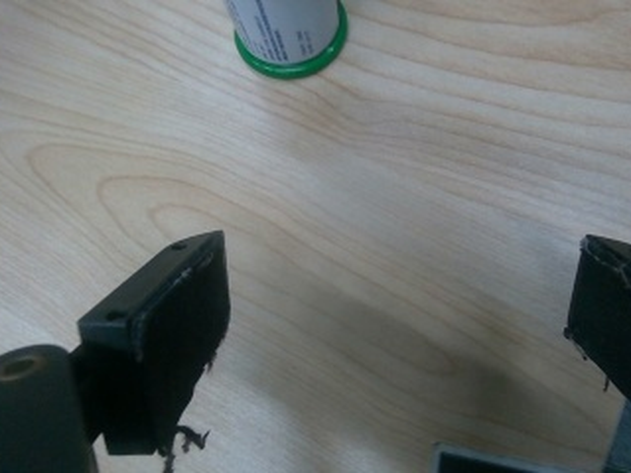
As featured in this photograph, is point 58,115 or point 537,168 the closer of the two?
point 537,168

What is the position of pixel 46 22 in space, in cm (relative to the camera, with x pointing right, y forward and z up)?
(-9.9, 16.8, 7.9)

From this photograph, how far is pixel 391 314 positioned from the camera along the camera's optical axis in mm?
121

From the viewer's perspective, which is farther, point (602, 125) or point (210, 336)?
point (602, 125)

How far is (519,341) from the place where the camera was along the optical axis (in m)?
0.114

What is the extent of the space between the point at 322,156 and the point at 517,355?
8.3 cm

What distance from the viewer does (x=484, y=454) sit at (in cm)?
10.8

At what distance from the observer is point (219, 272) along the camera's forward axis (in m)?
0.094

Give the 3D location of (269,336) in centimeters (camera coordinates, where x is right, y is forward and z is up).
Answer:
(-1.3, 12.5, -2.9)

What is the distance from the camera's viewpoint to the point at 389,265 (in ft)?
0.409

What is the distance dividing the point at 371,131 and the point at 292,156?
0.027 m

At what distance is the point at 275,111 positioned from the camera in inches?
5.68

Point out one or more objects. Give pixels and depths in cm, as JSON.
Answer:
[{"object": "small bottle", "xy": [286, 34], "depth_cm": 12.9}]

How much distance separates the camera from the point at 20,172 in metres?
0.152

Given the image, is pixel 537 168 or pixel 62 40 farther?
pixel 62 40

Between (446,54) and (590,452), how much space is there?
126 mm

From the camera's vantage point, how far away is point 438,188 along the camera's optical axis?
0.422ft

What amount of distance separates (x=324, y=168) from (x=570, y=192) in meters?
0.076
